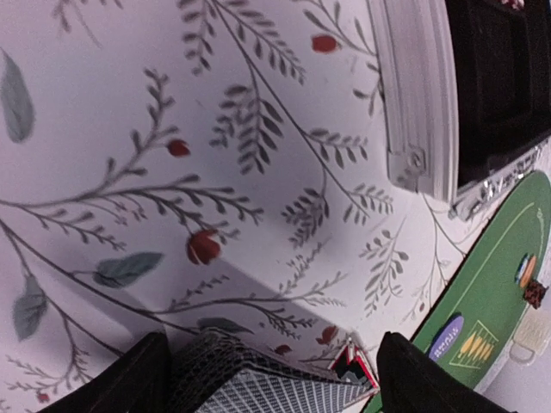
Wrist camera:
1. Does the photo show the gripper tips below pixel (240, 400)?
No.
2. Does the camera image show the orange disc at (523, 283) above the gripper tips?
Yes.
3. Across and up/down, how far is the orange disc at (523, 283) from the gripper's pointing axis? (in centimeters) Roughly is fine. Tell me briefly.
You'd move 36 centimeters to the right and 15 centimeters down.
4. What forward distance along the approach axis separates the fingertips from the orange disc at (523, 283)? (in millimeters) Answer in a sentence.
Measured along the approach axis, the fingertips are short of the orange disc at (523, 283) by 165 millimeters.
